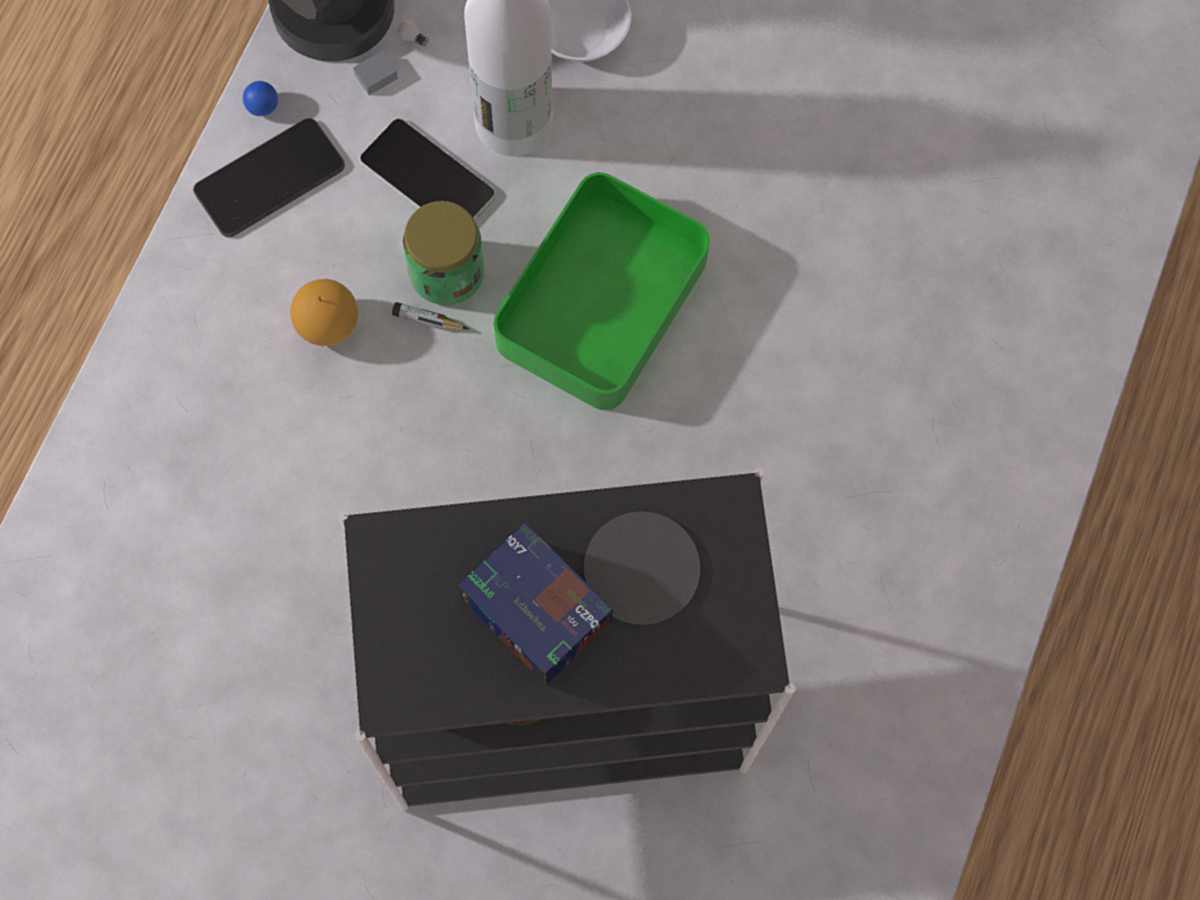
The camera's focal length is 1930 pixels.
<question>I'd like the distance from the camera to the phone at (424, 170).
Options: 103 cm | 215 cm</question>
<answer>215 cm</answer>
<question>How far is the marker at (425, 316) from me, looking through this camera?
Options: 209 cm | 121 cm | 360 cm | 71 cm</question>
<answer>209 cm</answer>
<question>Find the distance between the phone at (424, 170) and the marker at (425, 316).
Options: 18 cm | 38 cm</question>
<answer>18 cm</answer>
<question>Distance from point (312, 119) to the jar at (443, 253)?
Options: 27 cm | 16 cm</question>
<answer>27 cm</answer>
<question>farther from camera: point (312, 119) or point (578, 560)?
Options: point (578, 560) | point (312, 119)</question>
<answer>point (312, 119)</answer>
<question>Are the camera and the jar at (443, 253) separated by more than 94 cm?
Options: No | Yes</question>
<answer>Yes</answer>
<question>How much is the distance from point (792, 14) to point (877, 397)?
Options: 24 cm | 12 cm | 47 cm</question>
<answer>47 cm</answer>
